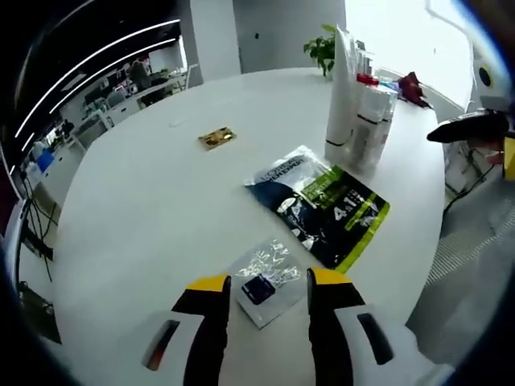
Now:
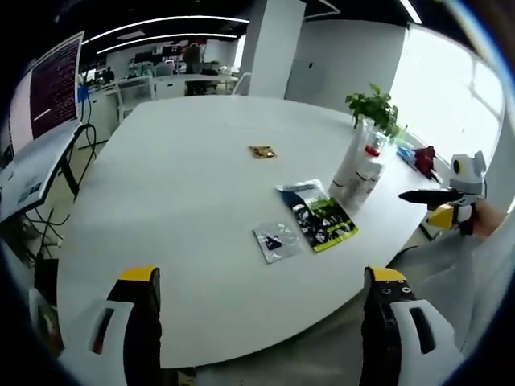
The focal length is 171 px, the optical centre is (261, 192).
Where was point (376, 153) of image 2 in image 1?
[375, 81]
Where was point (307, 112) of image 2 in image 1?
[266, 77]
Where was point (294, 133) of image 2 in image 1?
[254, 100]
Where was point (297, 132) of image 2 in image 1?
[258, 98]
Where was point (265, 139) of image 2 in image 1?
[217, 122]
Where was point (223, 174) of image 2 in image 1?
[166, 193]
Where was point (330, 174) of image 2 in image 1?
[319, 134]
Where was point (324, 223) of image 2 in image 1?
[337, 216]
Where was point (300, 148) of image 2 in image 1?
[267, 114]
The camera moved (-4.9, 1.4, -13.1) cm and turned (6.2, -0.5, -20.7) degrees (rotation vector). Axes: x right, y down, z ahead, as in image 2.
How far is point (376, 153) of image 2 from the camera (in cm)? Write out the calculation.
In image 1: (375, 81)
Lens distortion: too large to triangulate
Depth by eye: about 29.5 cm
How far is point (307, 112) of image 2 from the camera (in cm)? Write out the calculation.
In image 1: (266, 77)
Lens distortion: too large to triangulate
Depth by eye: about 94.6 cm
